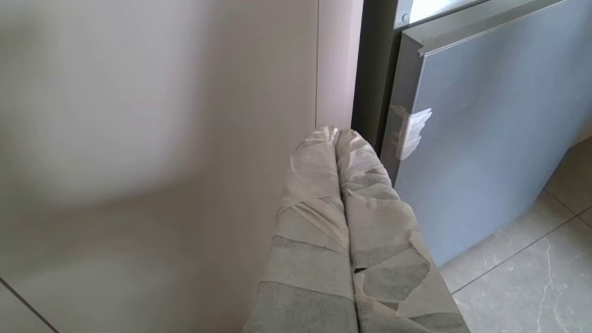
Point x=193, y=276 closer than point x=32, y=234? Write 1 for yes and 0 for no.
0
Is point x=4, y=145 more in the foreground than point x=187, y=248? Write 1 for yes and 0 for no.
1
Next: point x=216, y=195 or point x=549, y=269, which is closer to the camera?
Point x=216, y=195
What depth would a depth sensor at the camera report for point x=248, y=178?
About 624mm
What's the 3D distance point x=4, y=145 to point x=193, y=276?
About 380mm
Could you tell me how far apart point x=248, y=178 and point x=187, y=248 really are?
About 142mm
